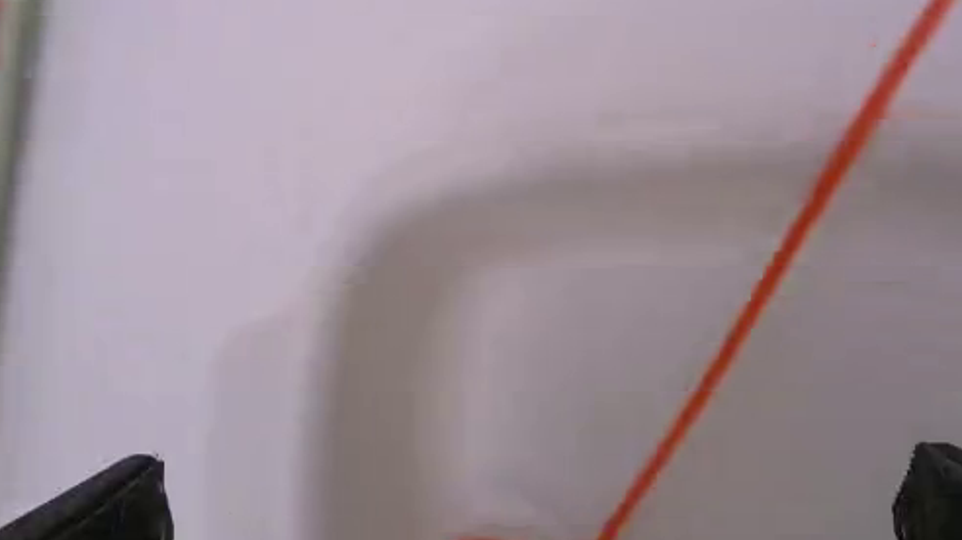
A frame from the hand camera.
From the wrist camera view, is the white dish at pixel x=358, y=319 on the gripper's left side?
Yes
Would the hand remain short of the white dish at pixel x=358, y=319 following a 20 cm forward move along its axis?
No
